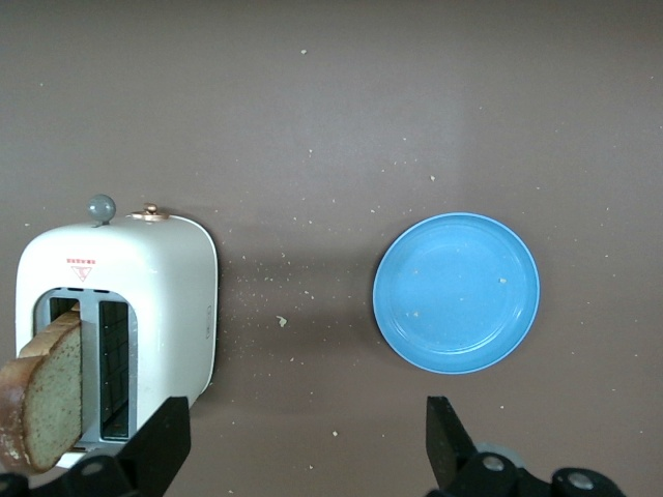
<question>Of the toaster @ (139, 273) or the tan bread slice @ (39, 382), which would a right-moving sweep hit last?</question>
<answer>the toaster</answer>
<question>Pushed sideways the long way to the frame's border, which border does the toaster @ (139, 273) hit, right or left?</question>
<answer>right</answer>
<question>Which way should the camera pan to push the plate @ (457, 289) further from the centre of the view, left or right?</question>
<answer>left</answer>
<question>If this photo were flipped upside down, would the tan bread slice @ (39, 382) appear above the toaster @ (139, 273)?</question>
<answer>yes</answer>
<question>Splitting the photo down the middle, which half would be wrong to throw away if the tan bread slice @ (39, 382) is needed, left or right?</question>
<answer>left</answer>
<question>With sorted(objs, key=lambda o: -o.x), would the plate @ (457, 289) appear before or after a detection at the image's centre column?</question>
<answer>before</answer>
